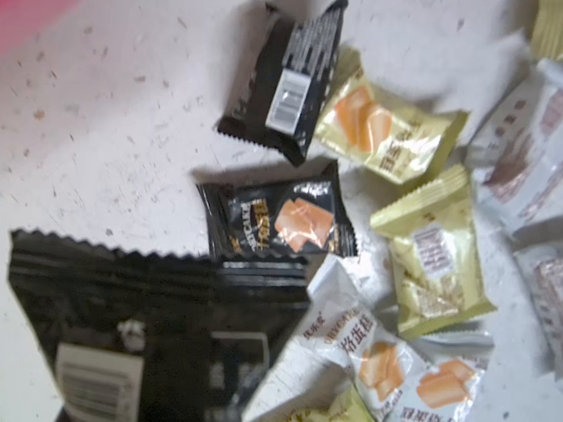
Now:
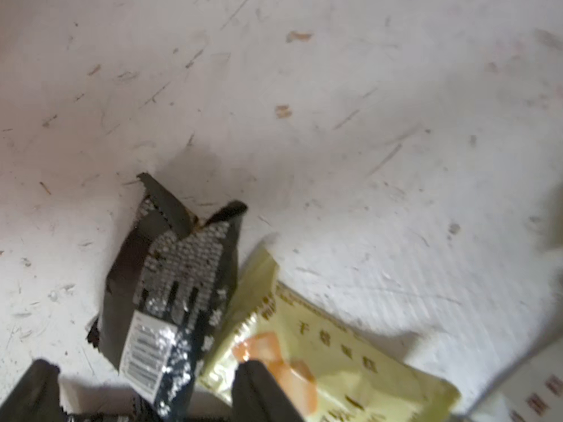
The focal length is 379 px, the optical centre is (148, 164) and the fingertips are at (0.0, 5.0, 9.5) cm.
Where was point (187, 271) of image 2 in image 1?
[318, 38]
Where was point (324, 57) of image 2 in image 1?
out of view
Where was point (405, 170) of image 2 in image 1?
out of view
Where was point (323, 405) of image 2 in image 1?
[394, 129]
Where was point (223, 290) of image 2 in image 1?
[335, 56]
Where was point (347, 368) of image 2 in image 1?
[406, 107]
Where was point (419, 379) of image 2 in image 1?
[445, 115]
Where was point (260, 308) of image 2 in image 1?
[354, 72]
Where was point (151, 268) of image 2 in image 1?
[295, 38]
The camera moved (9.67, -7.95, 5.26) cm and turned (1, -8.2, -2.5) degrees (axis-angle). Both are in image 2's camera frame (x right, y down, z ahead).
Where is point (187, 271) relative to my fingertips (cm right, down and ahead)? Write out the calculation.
In image 1: (318, 38)
Lens distortion: small, but non-square pixels can throw off triangulation
Depth by eye ≈ 11.7 cm
Right of the camera ≈ 1.2 cm
Down from the camera ≈ 3.1 cm
From the fingertips = (right, down, depth) − fingertips = (1.2, 3.1, 11.7) − (0.0, 5.0, 9.5) = (1.2, -1.9, 2.2) cm
Between the fingers? no
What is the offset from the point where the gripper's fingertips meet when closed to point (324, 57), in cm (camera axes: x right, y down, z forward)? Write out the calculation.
In image 1: out of view, so can't triangulate
Depth by eye ≈ 12.8 cm
Right of the camera ≈ 6.0 cm
Down from the camera ≈ -3.4 cm
From the fingertips = (right, down, depth) − fingertips = (6.0, -3.4, 12.8) − (0.0, 5.0, 9.5) = (6.0, -8.4, 3.3) cm
Between the fingers? no
